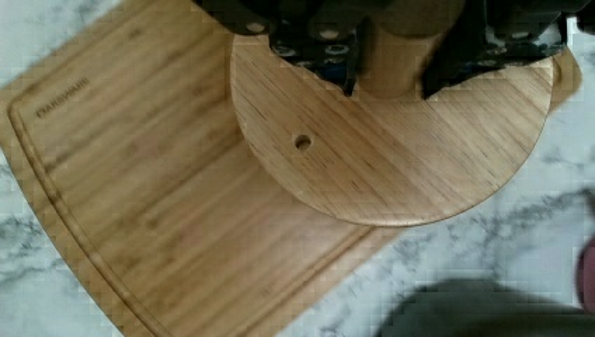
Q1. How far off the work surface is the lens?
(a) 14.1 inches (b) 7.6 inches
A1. a

